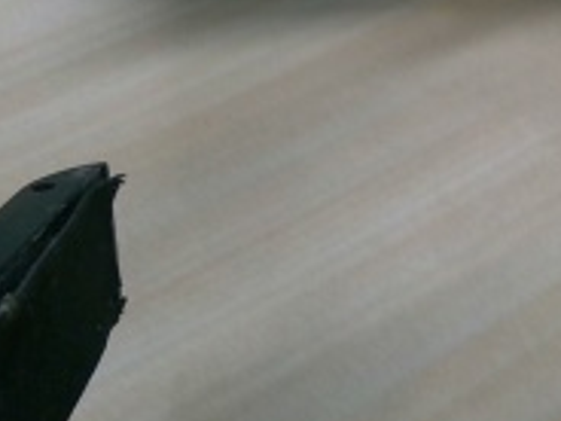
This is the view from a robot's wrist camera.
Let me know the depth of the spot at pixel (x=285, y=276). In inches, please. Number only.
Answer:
5.8
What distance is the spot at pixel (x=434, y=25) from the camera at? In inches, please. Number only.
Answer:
7.1
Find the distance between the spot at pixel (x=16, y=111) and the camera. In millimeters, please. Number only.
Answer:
168
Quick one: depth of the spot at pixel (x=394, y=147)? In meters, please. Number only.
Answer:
0.163
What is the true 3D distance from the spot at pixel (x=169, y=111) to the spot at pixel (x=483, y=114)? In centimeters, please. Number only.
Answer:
8.0
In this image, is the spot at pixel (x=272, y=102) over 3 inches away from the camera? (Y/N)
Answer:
Y
